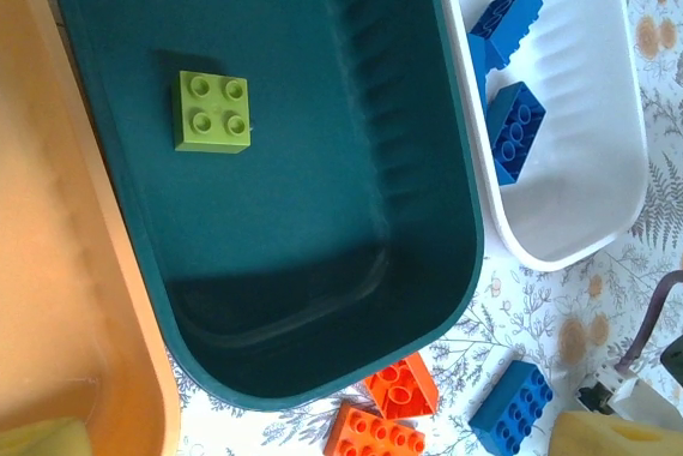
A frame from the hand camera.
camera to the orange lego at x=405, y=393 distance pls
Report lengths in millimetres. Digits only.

269

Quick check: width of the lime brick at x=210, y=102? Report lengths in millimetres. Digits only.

34

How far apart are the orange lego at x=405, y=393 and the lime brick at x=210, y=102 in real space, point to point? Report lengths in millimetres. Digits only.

187

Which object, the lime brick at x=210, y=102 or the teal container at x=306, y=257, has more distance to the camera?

teal container

